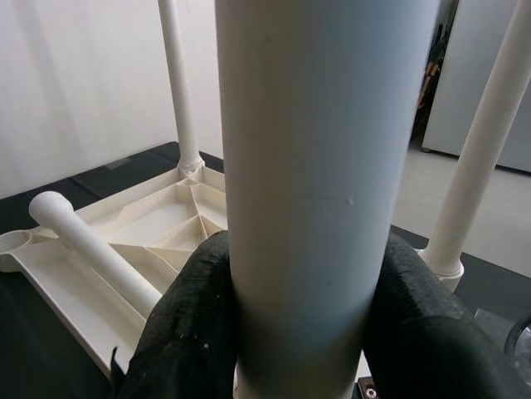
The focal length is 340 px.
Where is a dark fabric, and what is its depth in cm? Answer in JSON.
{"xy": [423, 332], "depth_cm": 5.6}
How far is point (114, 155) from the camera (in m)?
0.796
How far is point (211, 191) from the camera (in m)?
0.624
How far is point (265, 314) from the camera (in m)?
0.064
